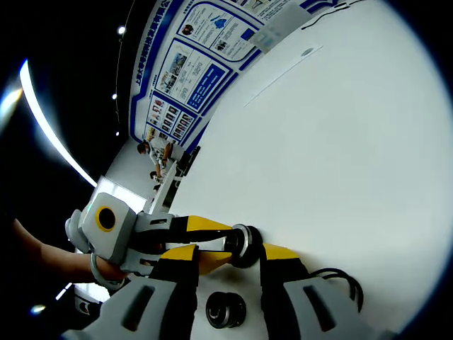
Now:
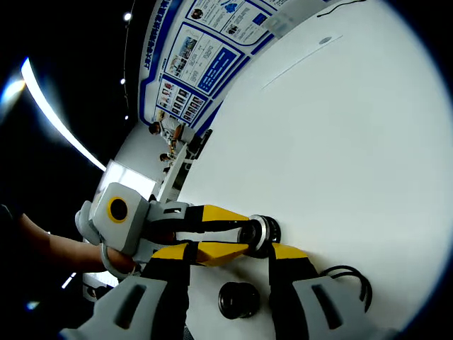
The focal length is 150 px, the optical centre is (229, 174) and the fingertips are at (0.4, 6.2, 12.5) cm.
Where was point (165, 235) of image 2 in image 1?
[152, 245]
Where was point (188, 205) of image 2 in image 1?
[173, 216]
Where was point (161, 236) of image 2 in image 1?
[148, 246]
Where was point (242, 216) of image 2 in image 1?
[225, 225]
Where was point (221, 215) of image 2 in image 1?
[204, 225]
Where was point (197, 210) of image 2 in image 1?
[181, 221]
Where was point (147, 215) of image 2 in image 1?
[134, 226]
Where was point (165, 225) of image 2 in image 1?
[152, 236]
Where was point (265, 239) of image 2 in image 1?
[248, 247]
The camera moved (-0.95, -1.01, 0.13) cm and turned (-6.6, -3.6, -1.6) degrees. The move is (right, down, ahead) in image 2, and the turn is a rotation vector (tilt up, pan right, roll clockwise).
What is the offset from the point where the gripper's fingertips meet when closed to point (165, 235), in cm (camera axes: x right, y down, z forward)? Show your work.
Match in image 1: (152, 245)
Lens distortion: too large to triangulate
Depth ≈ 16.6 cm
Right of the camera ≈ -8.0 cm
Down from the camera ≈ 7.7 cm
From the fingertips = (right, down, depth) - fingertips = (-8.0, 7.7, 16.6) - (0.4, 6.2, 12.5) = (-8.4, 1.5, 4.1) cm
Is that point where the fingertips would close? no
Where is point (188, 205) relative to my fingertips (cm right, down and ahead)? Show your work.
Match in image 1: (173, 216)
Lens distortion: too large to triangulate
Depth ≈ 16.5 cm
Right of the camera ≈ -4.7 cm
Down from the camera ≈ 3.6 cm
From the fingertips = (right, down, depth) - fingertips = (-4.7, 3.6, 16.5) - (0.4, 6.2, 12.5) = (-5.1, -2.6, 4.0) cm
Is that point where the fingertips would close? no
